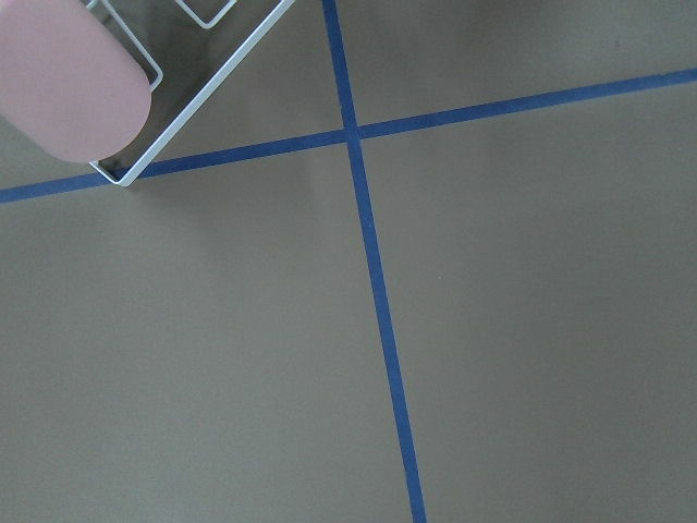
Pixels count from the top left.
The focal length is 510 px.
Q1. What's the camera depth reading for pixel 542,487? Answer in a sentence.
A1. In this image, the depth of pixel 542,487 is roughly 14.8 inches.

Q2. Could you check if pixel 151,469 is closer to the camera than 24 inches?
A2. yes

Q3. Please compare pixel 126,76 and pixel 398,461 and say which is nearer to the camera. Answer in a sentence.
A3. Pixel 126,76 and pixel 398,461 differ in depth, and the closer of them is pixel 126,76.

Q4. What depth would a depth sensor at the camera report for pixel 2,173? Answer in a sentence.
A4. Along the camera's viewing axis, pixel 2,173 is 14.8 inches out.

